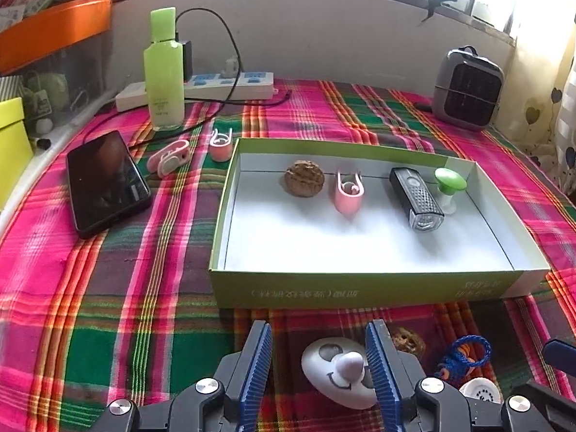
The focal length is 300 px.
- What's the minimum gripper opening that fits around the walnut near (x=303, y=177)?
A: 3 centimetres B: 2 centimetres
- A
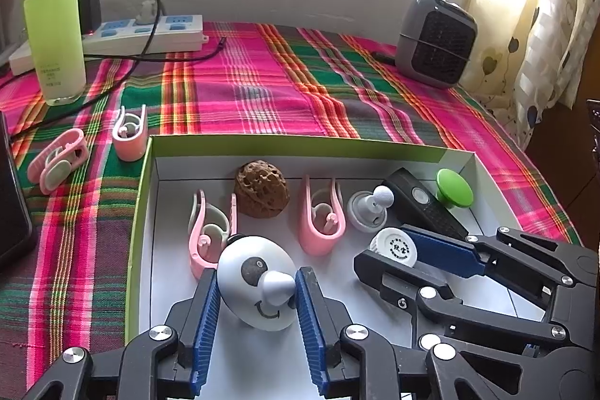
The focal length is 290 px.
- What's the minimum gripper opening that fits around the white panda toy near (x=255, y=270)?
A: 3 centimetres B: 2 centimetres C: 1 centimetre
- A
